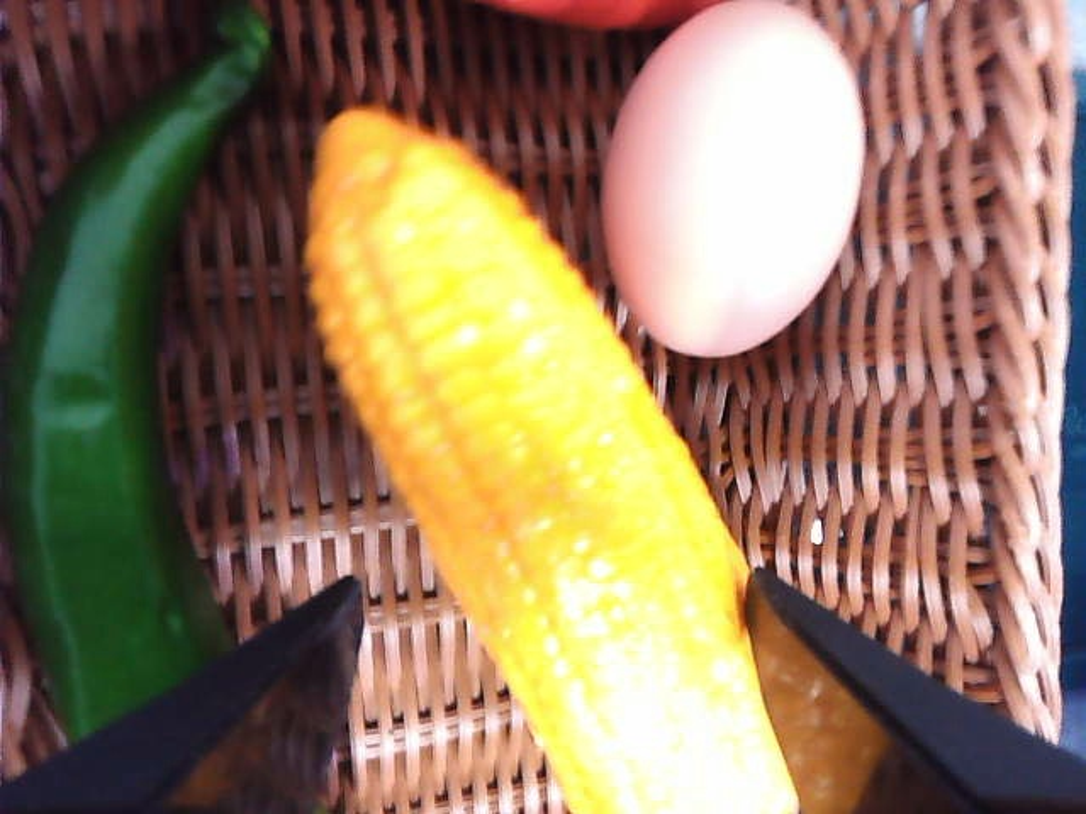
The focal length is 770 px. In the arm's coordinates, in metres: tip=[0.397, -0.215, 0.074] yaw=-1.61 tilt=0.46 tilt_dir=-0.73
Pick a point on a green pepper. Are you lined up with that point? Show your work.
Green pepper: at (85, 441)
Where the gripper would land: (562, 592)
Gap right in the picture: about -0.069 m
Gap up in the picture: about 0.026 m
Picture right, in the arm's axes = (cos(yaw), sin(yaw)) = (cos(-1.61), sin(-1.61)) = (-0.039, -0.999)
Picture up, in the arm's axes = (-sin(yaw), cos(yaw)) = (0.999, -0.039)
Move = gap right * picture right + gap up * picture up = -0.069 * (-0.039, -0.999) + 0.026 * (0.999, -0.039) = (0.029, 0.068) m
New position = tip + move = (0.397, -0.215) + (0.029, 0.068) = (0.426, -0.147) m
Distance to move = sqrt(0.029^2 + 0.068^2) = 0.074 m
Lined up (within 0.02 m)? 0.074 >= 0.02, so no
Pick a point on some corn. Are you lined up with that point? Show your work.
Corn: at (543, 511)
Where the gripper would land: (562, 592)
Gap right in the picture: about -0.008 m
Gap up in the picture: about 0.016 m
Picture right, in the arm's axes = (cos(yaw), sin(yaw)) = (cos(-1.61), sin(-1.61)) = (-0.039, -0.999)
Picture up, in the arm's axes = (-sin(yaw), cos(yaw)) = (0.999, -0.039)
Move = gap right * picture right + gap up * picture up = -0.008 * (-0.039, -0.999) + 0.016 * (0.999, -0.039) = (0.016, 0.007) m
New position = tip + move = (0.397, -0.215) + (0.016, 0.007) = (0.413, -0.208) m
Distance to move = sqrt(0.016^2 + 0.007^2) = 0.017 m
Lined up (within 0.02 m)? 0.017 < 0.02, so yes
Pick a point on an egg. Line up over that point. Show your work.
Egg: at (733, 178)
Where the gripper would land: (562, 592)
Gap right in the picture: about 0.029 m
Gap up in the picture: about 0.067 m
Picture right, in the arm's axes = (cos(yaw), sin(yaw)) = (cos(-1.61), sin(-1.61)) = (-0.039, -0.999)
Picture up, in the arm's axes = (-sin(yaw), cos(yaw)) = (0.999, -0.039)
Move = gap right * picture right + gap up * picture up = 0.029 * (-0.039, -0.999) + 0.067 * (0.999, -0.039) = (0.066, -0.032) m
New position = tip + move = (0.397, -0.215) + (0.066, -0.032) = (0.463, -0.247) m
Distance to move = sqrt(0.066^2 + (-0.032)^2) = 0.073 m
Already lined up (within 0.02 m)? 0.073 >= 0.02, so no
